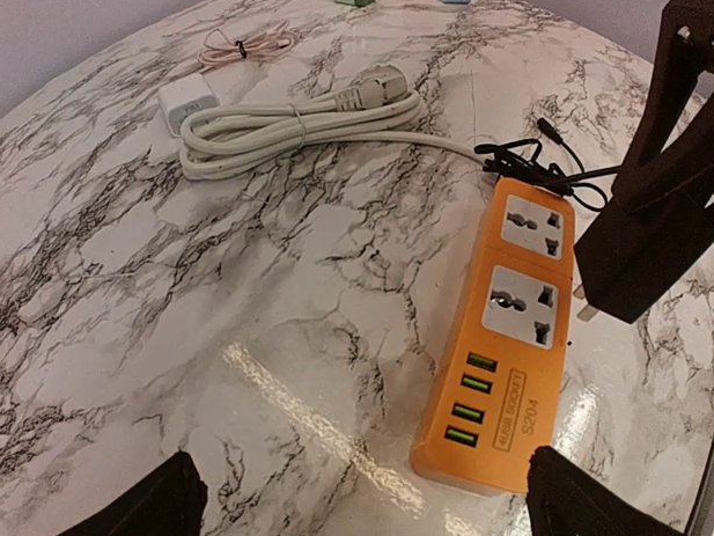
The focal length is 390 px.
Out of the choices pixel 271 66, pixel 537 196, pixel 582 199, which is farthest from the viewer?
pixel 271 66

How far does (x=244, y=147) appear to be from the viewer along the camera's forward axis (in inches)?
8.82

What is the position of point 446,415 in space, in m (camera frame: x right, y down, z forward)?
(0.033, 0.054, 0.135)

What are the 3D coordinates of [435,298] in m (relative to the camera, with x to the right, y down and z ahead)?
(0.040, 0.015, 0.197)

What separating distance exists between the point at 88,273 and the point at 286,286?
127 mm

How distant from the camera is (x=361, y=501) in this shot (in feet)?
0.471

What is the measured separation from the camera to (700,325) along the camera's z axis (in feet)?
0.617

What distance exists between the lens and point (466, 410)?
0.444ft

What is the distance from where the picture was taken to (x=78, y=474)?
0.455 feet

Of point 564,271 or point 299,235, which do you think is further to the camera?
point 299,235

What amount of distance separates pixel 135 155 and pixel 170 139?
0.030m

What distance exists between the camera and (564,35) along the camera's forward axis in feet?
1.393

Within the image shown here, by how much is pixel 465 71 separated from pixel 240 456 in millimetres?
357

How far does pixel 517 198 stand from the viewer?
0.653 feet

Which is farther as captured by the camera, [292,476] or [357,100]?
[357,100]

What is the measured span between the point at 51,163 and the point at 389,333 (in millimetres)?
312

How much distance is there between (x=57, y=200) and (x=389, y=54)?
0.319m

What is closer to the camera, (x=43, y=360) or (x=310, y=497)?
(x=310, y=497)

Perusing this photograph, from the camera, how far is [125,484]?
0.457ft

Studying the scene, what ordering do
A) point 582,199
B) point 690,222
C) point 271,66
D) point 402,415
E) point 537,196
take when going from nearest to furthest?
point 690,222 < point 402,415 < point 537,196 < point 582,199 < point 271,66

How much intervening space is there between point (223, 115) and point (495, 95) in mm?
229

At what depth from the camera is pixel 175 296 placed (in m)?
0.194

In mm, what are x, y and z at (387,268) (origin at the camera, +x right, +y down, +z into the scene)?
(16, 0, 207)
